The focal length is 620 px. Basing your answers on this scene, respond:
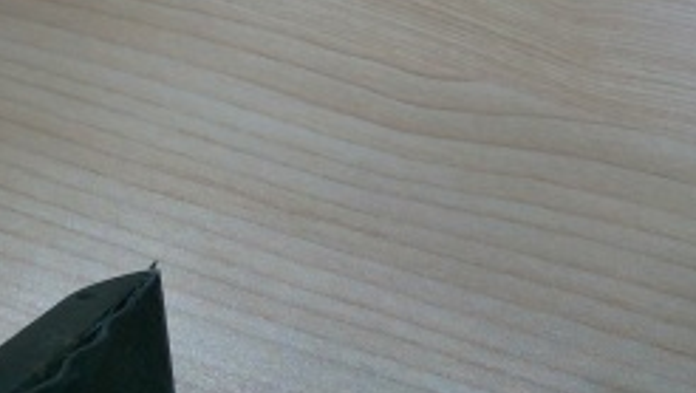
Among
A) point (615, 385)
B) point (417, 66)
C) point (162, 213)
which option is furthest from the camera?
point (417, 66)

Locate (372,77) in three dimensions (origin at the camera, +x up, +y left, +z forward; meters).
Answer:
(0.031, -0.007, 0.166)

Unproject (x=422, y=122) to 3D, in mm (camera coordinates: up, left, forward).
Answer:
(18, -19, 157)

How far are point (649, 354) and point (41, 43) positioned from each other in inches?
6.69

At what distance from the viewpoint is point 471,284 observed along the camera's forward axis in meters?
0.13

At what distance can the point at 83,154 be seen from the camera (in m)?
0.15

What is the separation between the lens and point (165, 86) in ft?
0.54

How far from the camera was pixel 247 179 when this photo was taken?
0.489 ft

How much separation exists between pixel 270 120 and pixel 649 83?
0.10 m

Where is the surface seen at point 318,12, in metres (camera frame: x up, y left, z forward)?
(0.051, 0.008, 0.179)

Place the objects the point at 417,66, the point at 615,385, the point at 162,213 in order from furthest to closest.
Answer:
the point at 417,66
the point at 162,213
the point at 615,385

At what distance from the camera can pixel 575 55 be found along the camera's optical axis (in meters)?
0.17

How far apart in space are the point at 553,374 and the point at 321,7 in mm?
119

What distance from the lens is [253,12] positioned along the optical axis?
0.591 ft

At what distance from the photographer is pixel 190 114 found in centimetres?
16.0

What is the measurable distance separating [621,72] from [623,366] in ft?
0.28

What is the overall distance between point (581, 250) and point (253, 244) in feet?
0.24

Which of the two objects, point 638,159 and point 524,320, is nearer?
point 524,320

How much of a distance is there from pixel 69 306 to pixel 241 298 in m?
0.06

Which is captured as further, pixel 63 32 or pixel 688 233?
pixel 63 32

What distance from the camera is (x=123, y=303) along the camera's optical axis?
0.07 m

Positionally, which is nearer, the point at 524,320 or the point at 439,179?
the point at 524,320

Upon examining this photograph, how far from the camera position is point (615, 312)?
0.13 m
